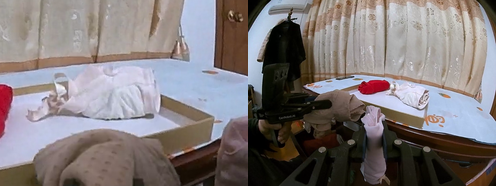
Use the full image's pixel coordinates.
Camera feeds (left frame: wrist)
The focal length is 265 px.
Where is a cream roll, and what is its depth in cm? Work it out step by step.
Location: (111, 95)
Edge pixels: (49, 93), (158, 91)
Apparent size = √((158 - 49)² + (93 - 91)²) = 109 px
Physical size ≈ 14.8 cm
Depth = focal length × physical size / apparent size = 265 × 14.8 / 109 = 36.0 cm
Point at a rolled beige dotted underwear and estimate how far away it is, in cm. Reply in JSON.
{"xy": [107, 162], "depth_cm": 11.2}
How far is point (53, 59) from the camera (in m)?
0.760
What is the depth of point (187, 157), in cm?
27.6
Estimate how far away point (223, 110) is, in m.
0.394
